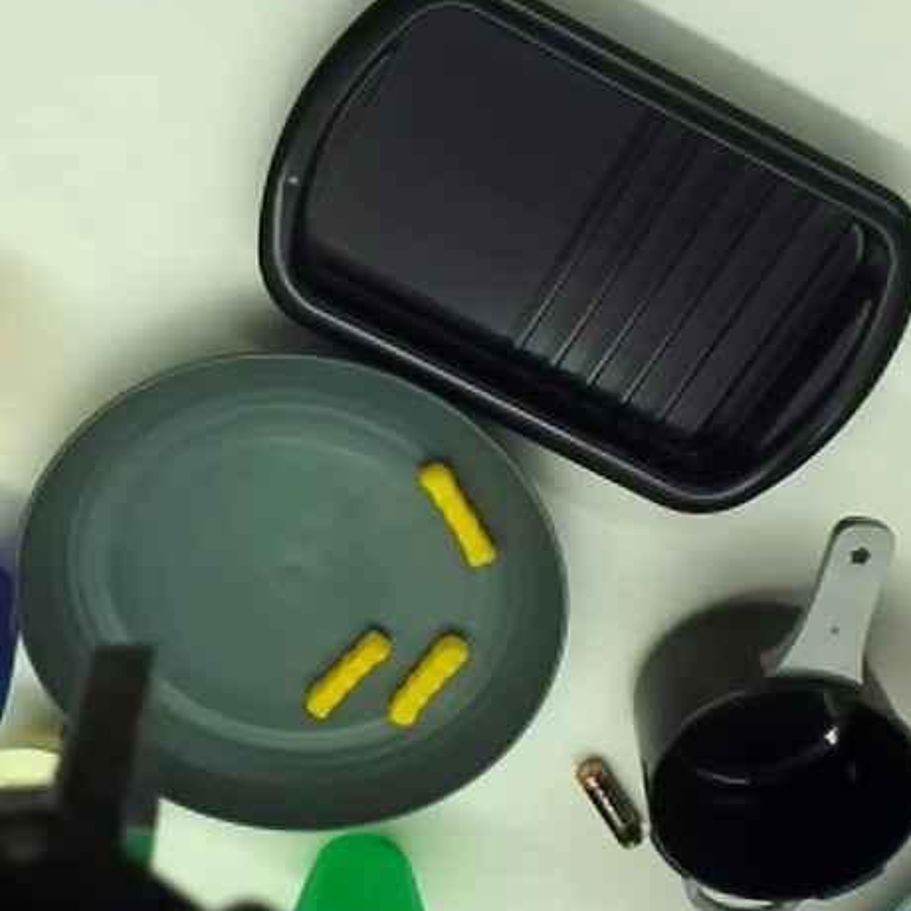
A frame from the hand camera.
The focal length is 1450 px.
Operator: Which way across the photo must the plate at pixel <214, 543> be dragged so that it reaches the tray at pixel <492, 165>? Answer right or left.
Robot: Right.
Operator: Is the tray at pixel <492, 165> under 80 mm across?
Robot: No.
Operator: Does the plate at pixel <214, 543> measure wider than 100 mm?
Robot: Yes.
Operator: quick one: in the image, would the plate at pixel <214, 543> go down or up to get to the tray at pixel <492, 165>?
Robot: Up.
